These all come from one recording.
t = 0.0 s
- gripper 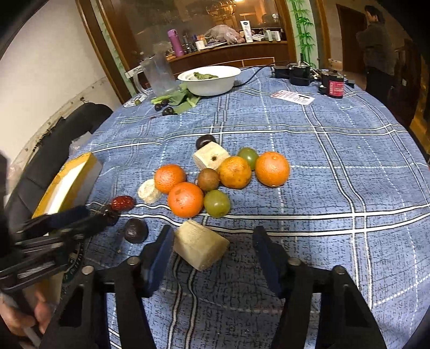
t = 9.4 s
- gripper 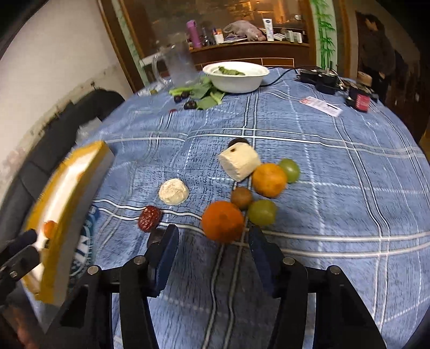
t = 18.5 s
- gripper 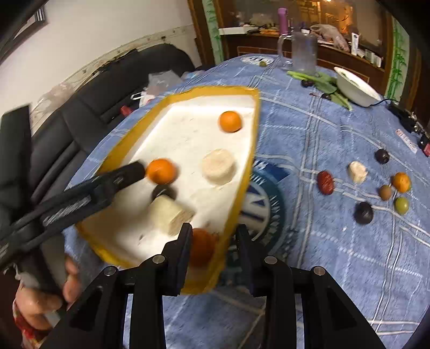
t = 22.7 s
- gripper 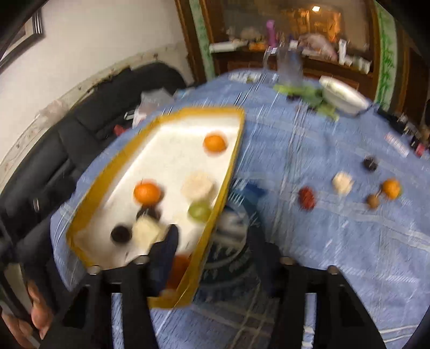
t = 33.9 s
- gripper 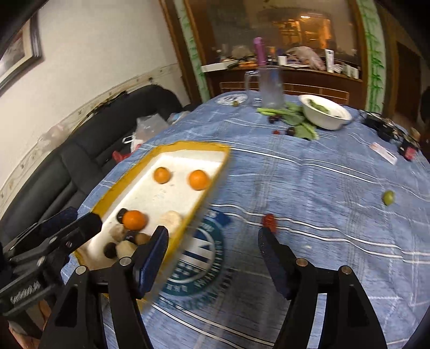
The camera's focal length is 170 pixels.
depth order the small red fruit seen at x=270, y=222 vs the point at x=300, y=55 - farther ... point at x=300, y=55
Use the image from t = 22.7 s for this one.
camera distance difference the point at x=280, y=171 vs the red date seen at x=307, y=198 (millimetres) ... 43
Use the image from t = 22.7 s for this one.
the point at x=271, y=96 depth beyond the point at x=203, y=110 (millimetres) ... 96
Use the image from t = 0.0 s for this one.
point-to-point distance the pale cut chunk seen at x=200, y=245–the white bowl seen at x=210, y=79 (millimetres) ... 314
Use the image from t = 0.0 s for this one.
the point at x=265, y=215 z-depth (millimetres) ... 140
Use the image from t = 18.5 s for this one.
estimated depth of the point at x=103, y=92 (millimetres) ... 696
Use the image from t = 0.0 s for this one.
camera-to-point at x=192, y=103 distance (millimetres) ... 332
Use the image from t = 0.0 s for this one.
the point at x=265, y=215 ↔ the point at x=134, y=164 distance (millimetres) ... 214
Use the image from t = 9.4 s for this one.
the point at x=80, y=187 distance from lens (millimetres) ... 186
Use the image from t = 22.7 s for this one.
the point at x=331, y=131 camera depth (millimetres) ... 242
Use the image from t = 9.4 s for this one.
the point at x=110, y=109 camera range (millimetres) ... 1025
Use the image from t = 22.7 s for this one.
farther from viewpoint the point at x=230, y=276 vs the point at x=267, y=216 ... point at x=267, y=216
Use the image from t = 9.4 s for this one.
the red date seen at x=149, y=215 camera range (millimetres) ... 160
